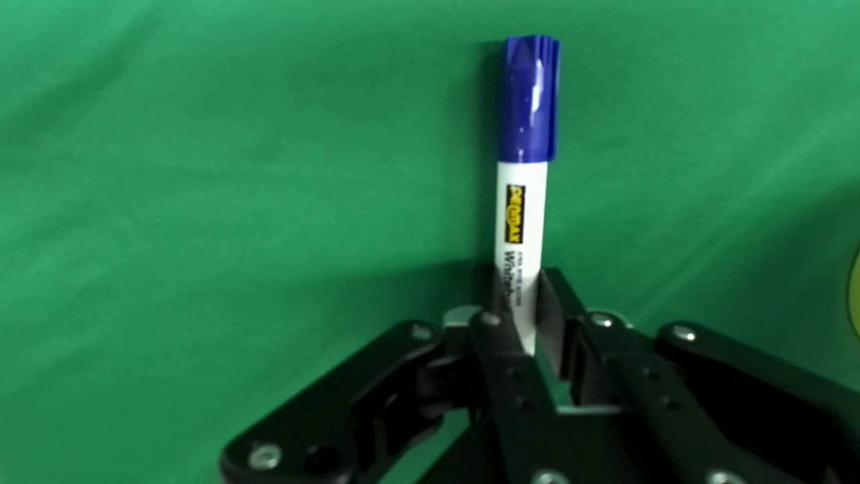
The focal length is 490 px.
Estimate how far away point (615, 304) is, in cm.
18.3
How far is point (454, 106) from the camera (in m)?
0.158
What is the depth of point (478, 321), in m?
0.128
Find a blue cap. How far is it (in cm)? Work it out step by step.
Position in the image: (527, 146)
Endpoints: (527, 162), (532, 36)
Size in pixels = sqrt((532 - 527)^2 + (162 - 36)^2) = 126 px
True size ≈ 3.6 cm
Distance from the camera = focal length * true size / size in pixels = 490 * 3.6 / 126 = 14.0 cm
